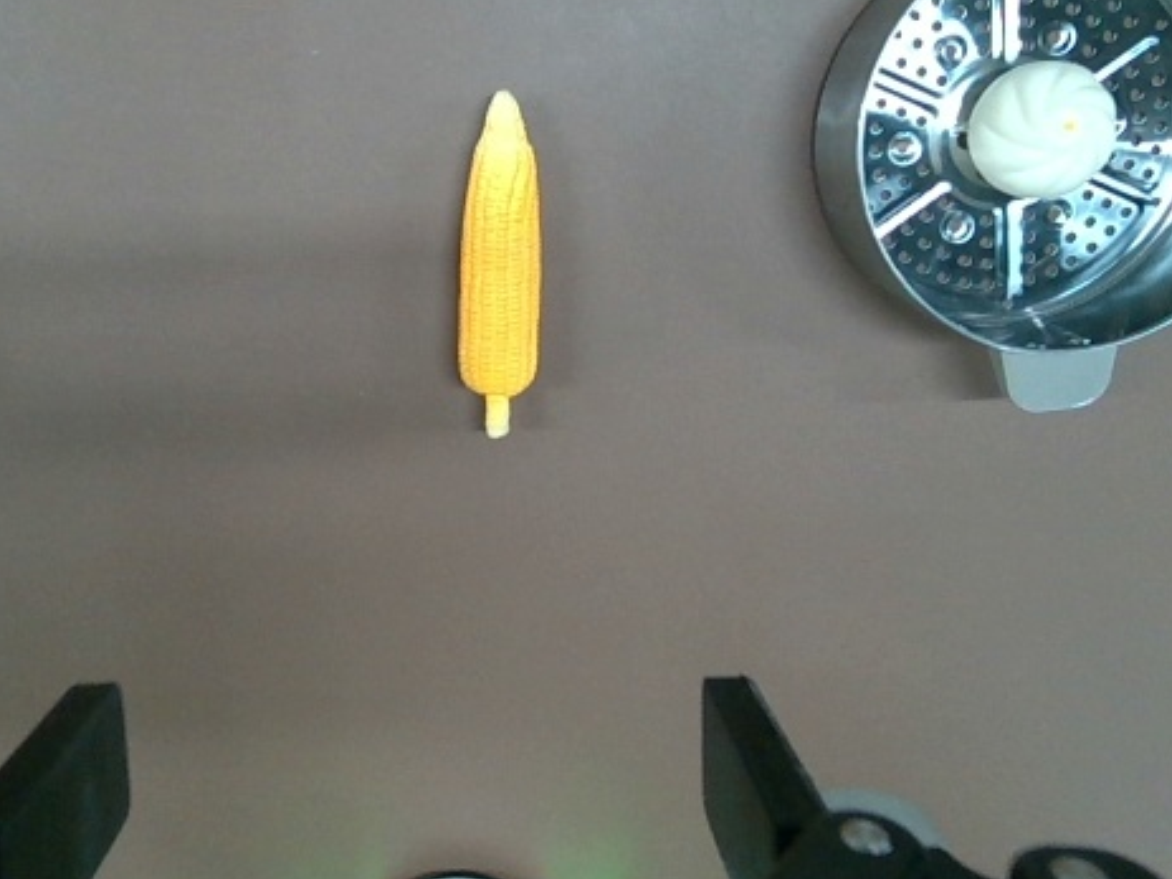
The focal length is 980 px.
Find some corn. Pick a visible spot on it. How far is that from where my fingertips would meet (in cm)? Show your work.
Where the fingertips would meet: at (417, 695), depth: about 16.4 cm
Corn: at (502, 246), depth: about 56.8 cm
Forward = object depth - fingertip depth = 56.8 - 16.4 = 40.4 cm
Right of the fingertips: about 2.2 cm
Down from the fingertips: about -11.3 cm
Distance = sqrt(forward^2 + right^2 + down^2) = sqrt(40.4^2 + 2.2^2 + (-11.3)^2) = 42.0 cm
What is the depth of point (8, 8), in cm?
58.1
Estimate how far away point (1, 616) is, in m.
0.679
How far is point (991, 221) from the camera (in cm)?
59.5
